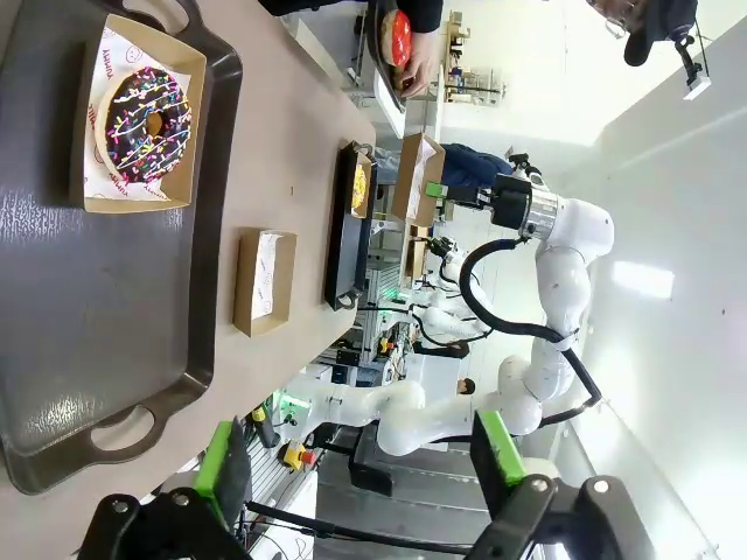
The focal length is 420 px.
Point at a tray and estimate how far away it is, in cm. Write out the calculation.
Pixel: (346, 257)
Edge pixels: (343, 308), (359, 145)
Size in the image = √((359 - 343)² + (308 - 145)²) = 164 px
Real size ≈ 39.8 cm
Depth = focal length × real size / size in the image = 420 × 39.8 / 164 = 101.9 cm
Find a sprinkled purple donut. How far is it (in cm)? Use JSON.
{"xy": [148, 119], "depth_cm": 27.6}
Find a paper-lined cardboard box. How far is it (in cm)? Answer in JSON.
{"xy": [99, 191], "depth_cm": 27.5}
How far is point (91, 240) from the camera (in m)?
0.297
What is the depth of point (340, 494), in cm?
389.8
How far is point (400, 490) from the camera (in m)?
3.933
